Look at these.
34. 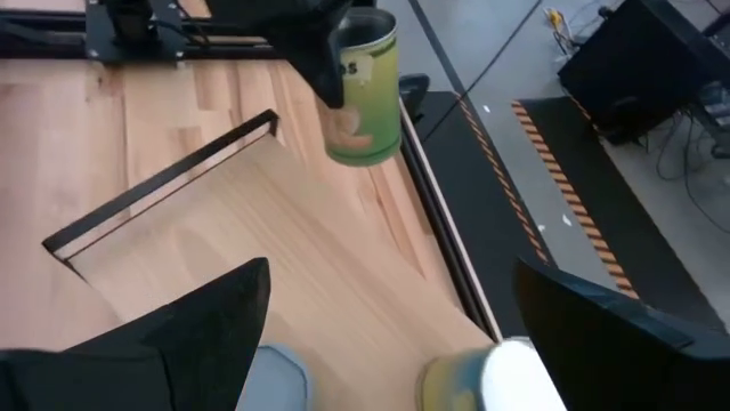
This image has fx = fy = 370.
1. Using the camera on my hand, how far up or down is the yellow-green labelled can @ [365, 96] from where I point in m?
You need 0.038 metres up.
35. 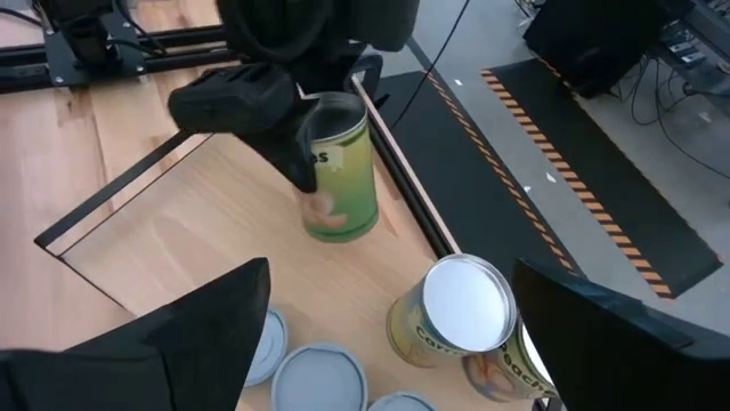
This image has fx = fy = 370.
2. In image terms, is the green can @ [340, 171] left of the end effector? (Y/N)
Y
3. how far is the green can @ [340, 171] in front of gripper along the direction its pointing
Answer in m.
Approximately 0.156 metres.
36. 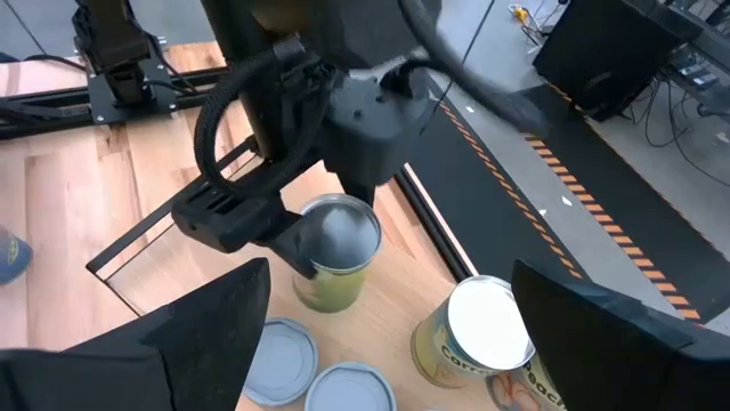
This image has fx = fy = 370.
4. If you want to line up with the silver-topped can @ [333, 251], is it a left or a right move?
Left, as far as I can tell.
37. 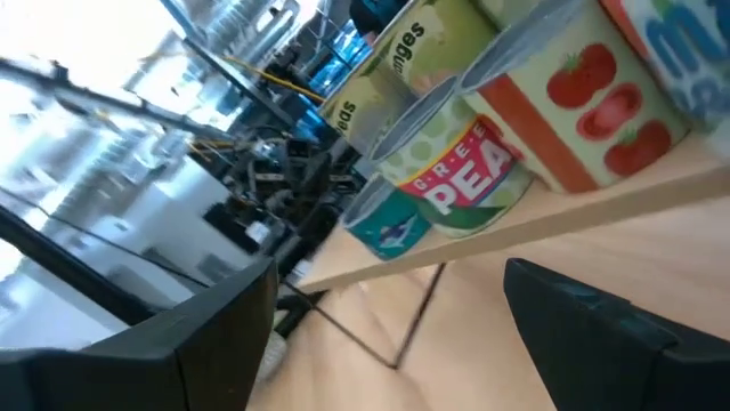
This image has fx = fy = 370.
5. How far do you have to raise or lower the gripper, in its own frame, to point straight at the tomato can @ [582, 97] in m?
Target offset 0.047 metres up.
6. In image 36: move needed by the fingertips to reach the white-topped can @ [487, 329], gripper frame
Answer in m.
I'd say 0.079 metres right, 0.118 metres down and 0.120 metres forward.
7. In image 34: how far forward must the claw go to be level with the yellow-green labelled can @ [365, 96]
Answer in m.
Approx. 0.170 metres.
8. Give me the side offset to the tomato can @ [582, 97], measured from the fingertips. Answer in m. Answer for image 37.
Estimate: 0.059 metres right.
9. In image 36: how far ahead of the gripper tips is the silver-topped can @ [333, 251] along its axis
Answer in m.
Approx. 0.143 metres.
